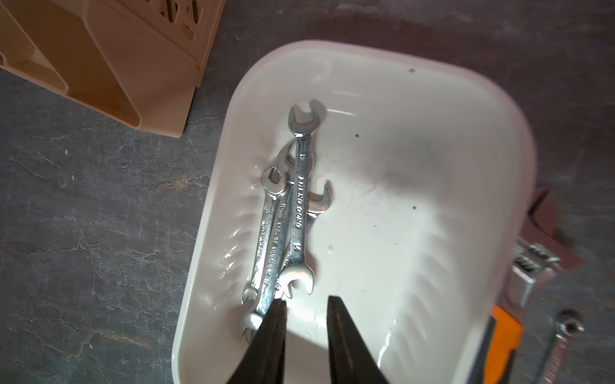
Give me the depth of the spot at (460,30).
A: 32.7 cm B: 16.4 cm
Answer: B
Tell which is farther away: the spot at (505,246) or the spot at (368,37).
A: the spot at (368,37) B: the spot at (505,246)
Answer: A
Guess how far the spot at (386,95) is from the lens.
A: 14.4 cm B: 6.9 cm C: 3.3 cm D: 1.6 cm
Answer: A
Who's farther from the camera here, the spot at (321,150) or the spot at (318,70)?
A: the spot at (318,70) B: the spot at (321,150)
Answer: B
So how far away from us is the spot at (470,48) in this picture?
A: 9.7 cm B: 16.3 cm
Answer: B
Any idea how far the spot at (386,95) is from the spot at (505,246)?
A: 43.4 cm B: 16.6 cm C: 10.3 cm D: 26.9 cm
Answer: C
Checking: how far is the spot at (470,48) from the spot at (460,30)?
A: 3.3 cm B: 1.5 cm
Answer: B
